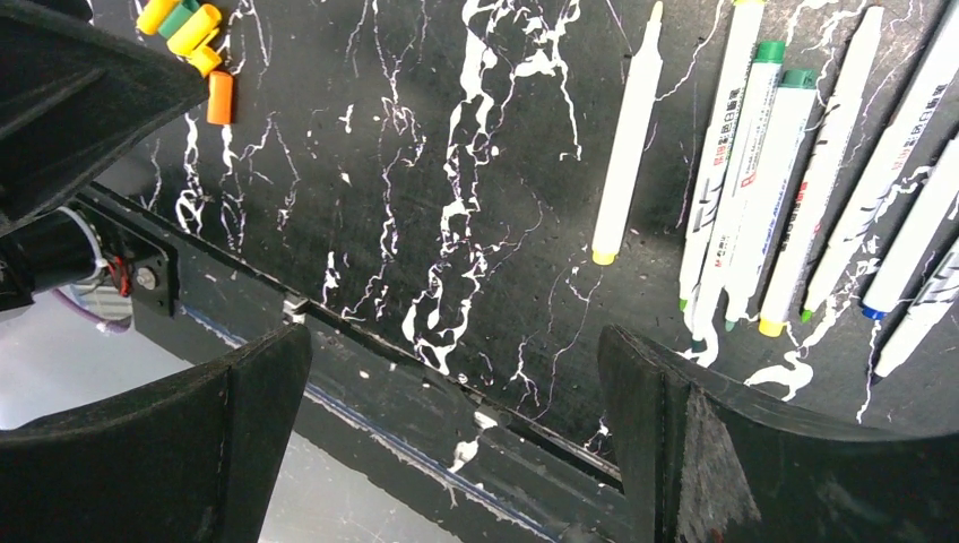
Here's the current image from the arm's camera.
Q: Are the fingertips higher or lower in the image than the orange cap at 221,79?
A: Lower.
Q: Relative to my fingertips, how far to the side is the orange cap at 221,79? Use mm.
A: Left 148 millimeters.
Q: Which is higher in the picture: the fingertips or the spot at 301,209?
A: The spot at 301,209.
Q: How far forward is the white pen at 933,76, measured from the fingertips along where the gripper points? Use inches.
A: ~2.9 inches.
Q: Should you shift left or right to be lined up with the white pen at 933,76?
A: Right.
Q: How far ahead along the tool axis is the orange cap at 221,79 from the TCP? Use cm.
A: ~20.5 centimeters.
